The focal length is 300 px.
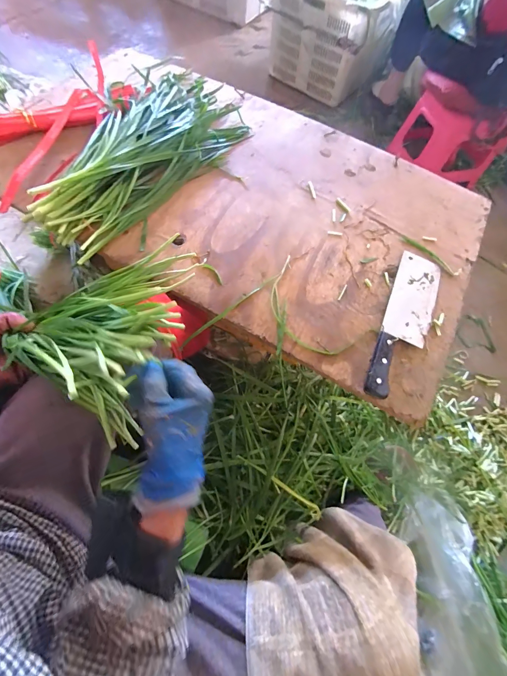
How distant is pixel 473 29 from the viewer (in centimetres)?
91.1

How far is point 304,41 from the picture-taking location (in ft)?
4.17

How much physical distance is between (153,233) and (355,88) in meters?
1.49

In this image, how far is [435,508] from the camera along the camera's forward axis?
0.65m

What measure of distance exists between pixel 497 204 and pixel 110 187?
135.4 centimetres

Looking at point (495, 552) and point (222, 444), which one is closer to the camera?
point (222, 444)

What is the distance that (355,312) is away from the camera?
1.497ft

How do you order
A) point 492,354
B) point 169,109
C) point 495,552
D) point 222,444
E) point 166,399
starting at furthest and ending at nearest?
point 492,354 > point 495,552 > point 169,109 > point 222,444 > point 166,399

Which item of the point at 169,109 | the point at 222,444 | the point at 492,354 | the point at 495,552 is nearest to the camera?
the point at 222,444

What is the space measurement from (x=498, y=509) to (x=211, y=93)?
1187 mm

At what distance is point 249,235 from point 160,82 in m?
0.43

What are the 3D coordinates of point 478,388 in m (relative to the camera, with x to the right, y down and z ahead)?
(0.670, 0.150, 0.890)

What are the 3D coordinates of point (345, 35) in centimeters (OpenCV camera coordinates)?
(35.7, -117.7, 116.1)

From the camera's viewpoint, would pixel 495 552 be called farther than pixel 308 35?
No

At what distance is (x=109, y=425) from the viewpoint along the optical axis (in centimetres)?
34.3

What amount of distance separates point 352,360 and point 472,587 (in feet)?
1.61

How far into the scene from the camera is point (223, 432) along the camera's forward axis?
1.705 feet

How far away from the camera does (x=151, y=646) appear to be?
0.24 metres

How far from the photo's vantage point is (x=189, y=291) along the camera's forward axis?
0.45 m

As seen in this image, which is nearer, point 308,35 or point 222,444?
point 222,444

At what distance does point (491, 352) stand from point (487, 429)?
25.0cm

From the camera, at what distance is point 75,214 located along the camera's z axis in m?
0.45

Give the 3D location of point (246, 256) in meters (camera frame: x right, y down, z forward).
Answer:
(-0.011, -0.131, 0.482)
